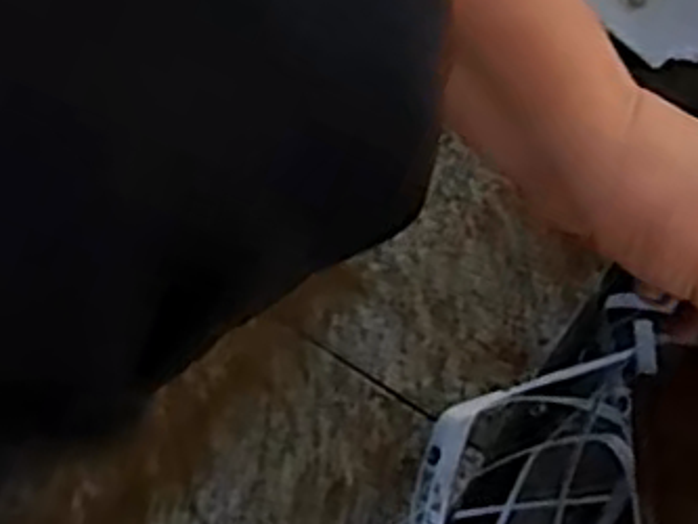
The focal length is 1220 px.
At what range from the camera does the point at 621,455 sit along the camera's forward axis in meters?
0.630

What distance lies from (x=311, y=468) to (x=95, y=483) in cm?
10.6

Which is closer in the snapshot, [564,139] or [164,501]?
[564,139]

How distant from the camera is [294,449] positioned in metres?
0.606

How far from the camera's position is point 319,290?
2.102ft

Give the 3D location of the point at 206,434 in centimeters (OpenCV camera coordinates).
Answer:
(-7.1, 8.6, 61.0)

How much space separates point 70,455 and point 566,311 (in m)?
0.262

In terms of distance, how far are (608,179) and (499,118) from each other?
1.57 inches

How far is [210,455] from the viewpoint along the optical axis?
60.6cm

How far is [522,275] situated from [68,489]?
10.02 inches

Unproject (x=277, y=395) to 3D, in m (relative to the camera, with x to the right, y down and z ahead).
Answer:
(-0.036, 0.067, 0.616)

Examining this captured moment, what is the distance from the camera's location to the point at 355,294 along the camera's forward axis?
2.095 ft

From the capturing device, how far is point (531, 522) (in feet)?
2.208

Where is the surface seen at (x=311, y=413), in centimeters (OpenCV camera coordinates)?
(-1.9, 7.6, 61.2)

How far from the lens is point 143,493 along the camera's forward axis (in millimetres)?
601

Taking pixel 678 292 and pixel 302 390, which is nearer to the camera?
pixel 678 292

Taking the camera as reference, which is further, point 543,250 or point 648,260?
point 543,250

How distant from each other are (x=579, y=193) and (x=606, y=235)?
0.019 metres

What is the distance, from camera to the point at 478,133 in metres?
0.403

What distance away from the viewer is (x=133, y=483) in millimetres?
603

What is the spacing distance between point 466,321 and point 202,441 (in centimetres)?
14.8
